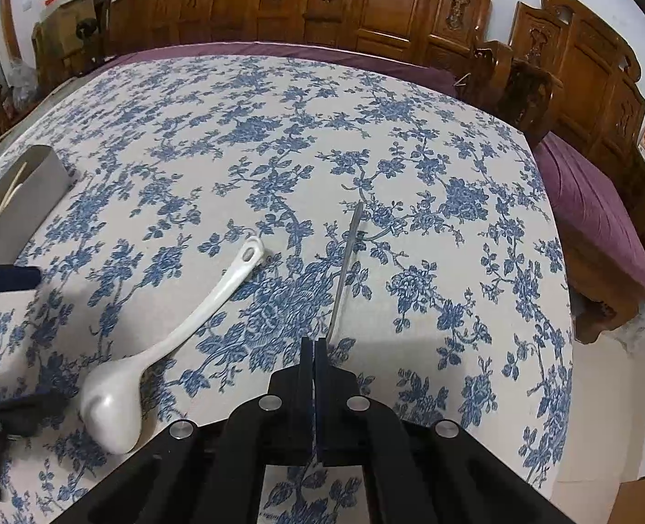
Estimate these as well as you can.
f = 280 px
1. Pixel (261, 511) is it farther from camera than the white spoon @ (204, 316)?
Nope
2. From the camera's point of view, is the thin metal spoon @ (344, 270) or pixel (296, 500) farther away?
The thin metal spoon @ (344, 270)
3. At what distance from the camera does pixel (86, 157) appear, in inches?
10.0 inches
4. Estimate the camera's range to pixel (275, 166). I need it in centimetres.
24.1 centimetres
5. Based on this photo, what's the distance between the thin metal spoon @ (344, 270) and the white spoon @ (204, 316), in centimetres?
9.4 centimetres
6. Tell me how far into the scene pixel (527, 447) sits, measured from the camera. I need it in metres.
0.123 metres
